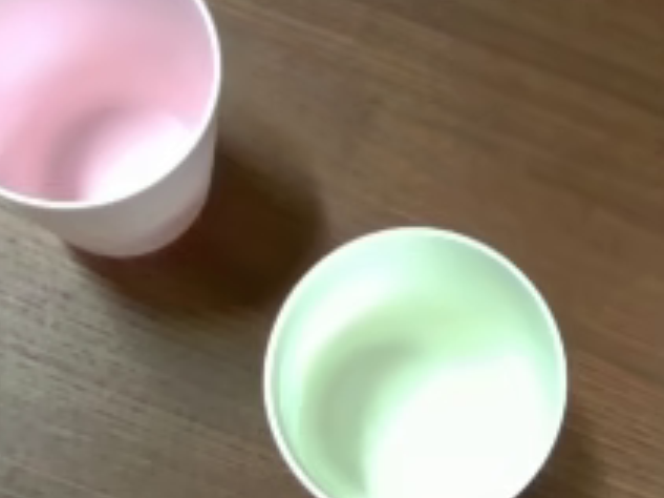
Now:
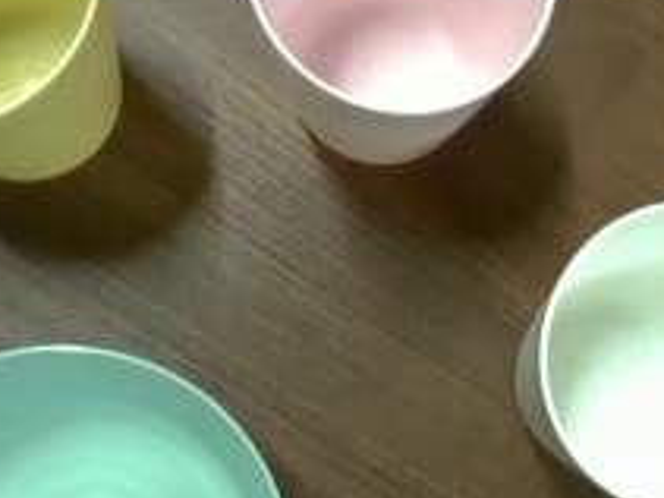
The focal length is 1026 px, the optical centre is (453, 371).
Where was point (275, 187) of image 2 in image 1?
[39, 297]
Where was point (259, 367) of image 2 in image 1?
[54, 473]
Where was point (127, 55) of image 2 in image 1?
out of view
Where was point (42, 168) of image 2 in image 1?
out of view
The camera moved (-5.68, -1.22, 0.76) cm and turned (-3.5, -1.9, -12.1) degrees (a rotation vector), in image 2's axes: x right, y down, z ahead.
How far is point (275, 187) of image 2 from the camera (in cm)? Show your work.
Match in image 1: (39, 297)
Lens distortion: small
With the camera's turn undone = (39, 297) rotated by (3.5, 1.9, 12.1) degrees = (105, 154)
Parallax in x = 105 − 275 = -170 px
Pixels from centre = 105 − 453 = -348 px
Depth = (focal length × move right − pixels from centre × move ahead) / parallax = (1026 × (-5.68) − (-348) × 0.76) / (-170) = (-5827.68 − (-264.48)) / (-170) = -5563.2 / (-170) = 32.7 cm
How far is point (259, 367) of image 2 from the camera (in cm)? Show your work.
Match in image 1: (54, 473)
Lens distortion: small
With the camera's turn undone = (54, 473) rotated by (3.5, 1.9, 12.1) degrees = (87, 329)
Parallax in x = 87 − 259 = -172 px
Pixels from centre = 87 − 453 = -366 px
Depth = (focal length × move right − pixels from centre × move ahead) / parallax = (1026 × (-5.68) − (-366) × 0.76) / (-172) = (-5827.68 − (-278.16)) / (-172) = -5549.52 / (-172) = 32.3 cm
